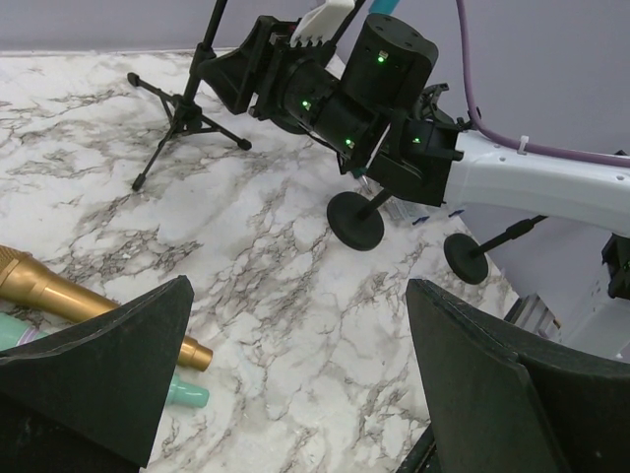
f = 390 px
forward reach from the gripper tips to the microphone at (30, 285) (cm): 11.0
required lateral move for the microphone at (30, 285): left
